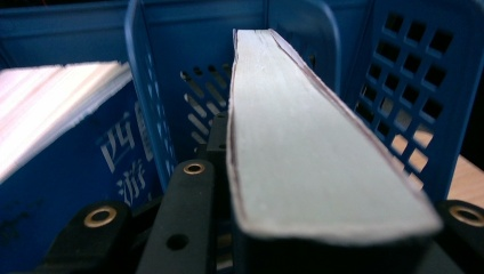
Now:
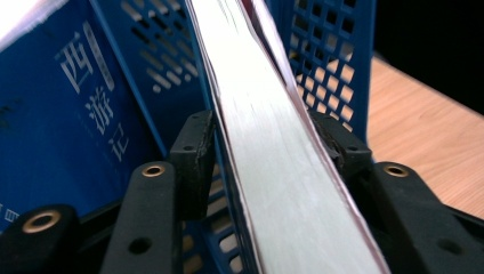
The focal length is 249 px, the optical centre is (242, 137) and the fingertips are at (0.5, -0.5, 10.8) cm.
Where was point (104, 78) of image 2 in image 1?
[144, 150]
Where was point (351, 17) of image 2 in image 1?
[435, 97]
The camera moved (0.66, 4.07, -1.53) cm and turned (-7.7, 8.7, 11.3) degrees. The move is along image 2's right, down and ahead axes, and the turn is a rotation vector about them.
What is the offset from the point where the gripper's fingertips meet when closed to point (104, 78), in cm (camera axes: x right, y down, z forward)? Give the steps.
Match in image 1: (144, 150)
Lens distortion: small
With the camera's turn undone = (144, 150) rotated by (7.7, -8.7, -11.3) degrees = (99, 141)
Disparity in y = 141 - 78 = 63 px
Pixels from centre = 141 - 137 = 4 px
Depth = (focal length · move down - pixels from centre · move ahead) / disparity = (249 · 4.07 - 4 · (-1.53)) / 63 = (1013.43 - (-6.12)) / 63 = 1019.55 / 63 = 16.2 cm
Right of the camera = (x - centre x) · depth / focal length = (104 - 242) · 16.2 / 249 = -9.0 cm
Down from the camera = (y - centre y) · depth / focal length = (78 - 137) · 16.2 / 249 = -3.8 cm
From the fingertips = (right, down, depth) - fingertips = (-9.0, -3.8, 16.2) - (0.5, -0.5, 10.8) = (-9.5, -3.3, 5.4) cm
Between the fingers? no
